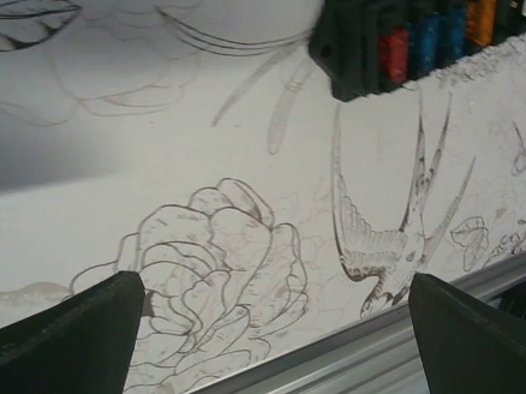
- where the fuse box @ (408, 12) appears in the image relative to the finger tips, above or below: above
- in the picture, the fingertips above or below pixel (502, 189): below
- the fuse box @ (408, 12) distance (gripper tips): 12cm
